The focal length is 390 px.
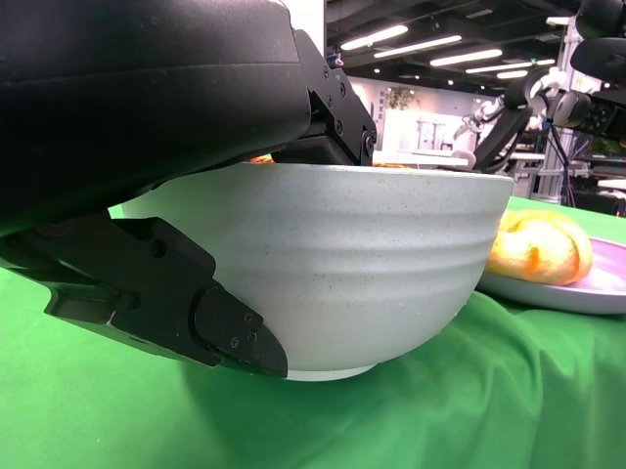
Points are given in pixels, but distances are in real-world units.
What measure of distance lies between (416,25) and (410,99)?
1030mm

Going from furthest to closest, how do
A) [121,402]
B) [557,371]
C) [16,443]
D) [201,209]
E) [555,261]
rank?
[555,261]
[557,371]
[121,402]
[16,443]
[201,209]

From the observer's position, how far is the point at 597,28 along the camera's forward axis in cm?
26.8

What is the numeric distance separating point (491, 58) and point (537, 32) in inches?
25.51

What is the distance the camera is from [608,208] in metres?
2.710

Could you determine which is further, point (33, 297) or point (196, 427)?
point (33, 297)

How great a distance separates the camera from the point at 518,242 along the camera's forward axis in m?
0.276

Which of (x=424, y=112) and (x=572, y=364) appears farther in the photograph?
(x=424, y=112)

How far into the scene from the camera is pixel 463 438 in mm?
175

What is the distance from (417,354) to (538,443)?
2.88 inches

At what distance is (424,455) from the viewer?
16.2 centimetres

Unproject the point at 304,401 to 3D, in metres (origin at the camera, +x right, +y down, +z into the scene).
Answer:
(-0.007, 0.080, 0.185)

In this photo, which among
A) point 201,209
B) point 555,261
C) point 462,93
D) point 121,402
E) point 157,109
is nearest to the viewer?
point 157,109

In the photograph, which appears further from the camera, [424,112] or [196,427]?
[424,112]

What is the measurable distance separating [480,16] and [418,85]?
121.9 centimetres

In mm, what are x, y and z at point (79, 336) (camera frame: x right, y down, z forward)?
(-144, 61, 228)

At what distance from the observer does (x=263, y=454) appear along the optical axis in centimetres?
15.3

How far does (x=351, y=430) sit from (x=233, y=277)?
3.56 inches

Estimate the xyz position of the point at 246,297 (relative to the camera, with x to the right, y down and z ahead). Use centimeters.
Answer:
(-2.6, 2.2, 13.7)

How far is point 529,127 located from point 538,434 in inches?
98.21

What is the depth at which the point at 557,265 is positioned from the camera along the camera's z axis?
0.263 meters

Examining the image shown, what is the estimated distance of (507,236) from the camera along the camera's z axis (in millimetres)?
288

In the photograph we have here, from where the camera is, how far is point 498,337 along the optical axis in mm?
246
